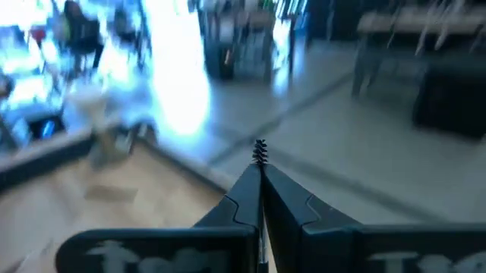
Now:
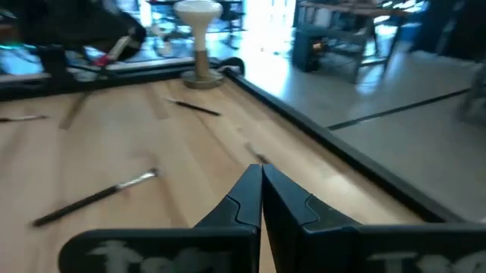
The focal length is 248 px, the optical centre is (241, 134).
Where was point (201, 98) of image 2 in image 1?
[112, 177]
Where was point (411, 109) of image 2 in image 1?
[319, 99]
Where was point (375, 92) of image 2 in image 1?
[288, 88]
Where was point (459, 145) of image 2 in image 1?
[359, 122]
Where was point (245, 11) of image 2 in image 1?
[150, 32]
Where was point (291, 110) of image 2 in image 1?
[201, 171]
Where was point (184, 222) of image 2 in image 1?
out of view
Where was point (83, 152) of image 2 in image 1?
out of view
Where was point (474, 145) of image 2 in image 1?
[369, 119]
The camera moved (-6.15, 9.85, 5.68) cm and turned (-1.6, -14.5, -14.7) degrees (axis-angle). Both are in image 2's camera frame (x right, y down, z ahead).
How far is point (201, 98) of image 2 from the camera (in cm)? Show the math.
In image 1: (112, 177)
Lens distortion: small
Corrected for the turn = (112, 177) rotated by (1.6, 14.5, 14.7) degrees = (179, 143)
Disparity in y = 143 − 98 = 45 px
Pixels from centre = 143 − 134 = 9 px
Depth = (focal length × move down − pixels from centre × move ahead) / disparity = (248 × 9.85 − 9 × 5.68) / 45 = (2442.8 − 51.12) / 45 = 2391.68 / 45 = 53.1 cm
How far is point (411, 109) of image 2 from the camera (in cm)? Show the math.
In image 1: (319, 99)
Lens distortion: small
Corrected for the turn = (319, 99) rotated by (1.6, 14.5, 14.7) degrees = (404, 119)
Disparity in y = 119 − 109 = 10 px
Pixels from centre = 119 − 134 = -15 px
Depth = (focal length × move down − pixels from centre × move ahead) / disparity = (248 × 9.85 − (-15) × 5.68) / 10 = (2442.8 − (-85.2)) / 10 = 2528 / 10 = 252.8 cm
